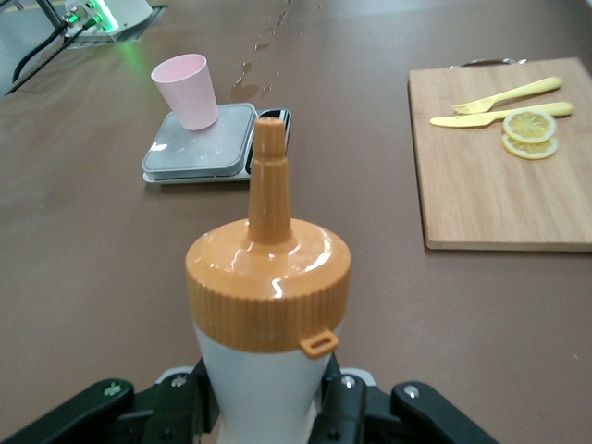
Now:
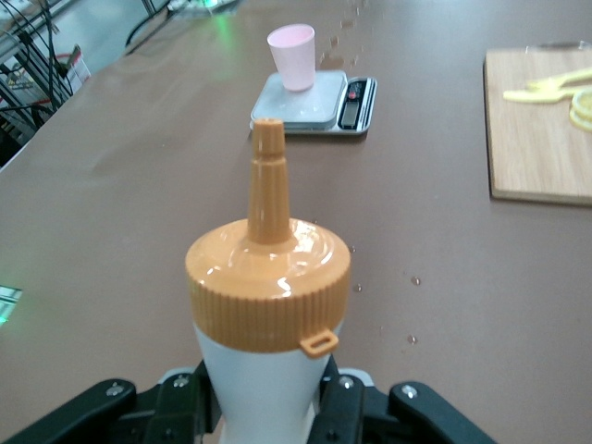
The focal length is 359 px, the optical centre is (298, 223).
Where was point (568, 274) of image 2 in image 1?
[521, 347]
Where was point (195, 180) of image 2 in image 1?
[76, 251]
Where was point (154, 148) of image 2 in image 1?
[29, 210]
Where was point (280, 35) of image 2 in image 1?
[166, 69]
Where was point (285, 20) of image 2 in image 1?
[194, 45]
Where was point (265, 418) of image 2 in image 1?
moved
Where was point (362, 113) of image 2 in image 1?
hidden
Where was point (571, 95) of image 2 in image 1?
[502, 118]
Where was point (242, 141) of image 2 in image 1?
[137, 195]
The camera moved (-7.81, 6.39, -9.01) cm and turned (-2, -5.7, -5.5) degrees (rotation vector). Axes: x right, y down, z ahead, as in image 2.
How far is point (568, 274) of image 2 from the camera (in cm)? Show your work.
In image 1: (521, 347)
Lens distortion: small
Without the rotation = (521, 347) rotated by (2, 5.7, 5.5) degrees = (557, 365)
Shift in y = 365 - 274 = 91 px
Pixels from centre = 365 - 223 = 142 px
Depth = (focal length × move down - pixels from centre × move ahead) / shift = (359 × 6.39 - 142 × (-9.01)) / 91 = (2294.01 - (-1279.42)) / 91 = 3573.43 / 91 = 39.3 cm
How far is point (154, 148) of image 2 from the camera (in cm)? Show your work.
In image 1: (29, 210)
Lens distortion: small
Without the rotation = (29, 210) rotated by (2, 5.7, 5.5) degrees = (83, 176)
Shift in x = 83 - 154 = -71 px
Pixels from centre = 83 - 298 = -215 px
Depth = (focal length × move right - pixels from centre × move ahead) / shift = (359 × (-7.81) - (-215) × (-9.01)) / (-71) = (-2803.79 - 1937.15) / (-71) = -4740.94 / (-71) = 66.8 cm
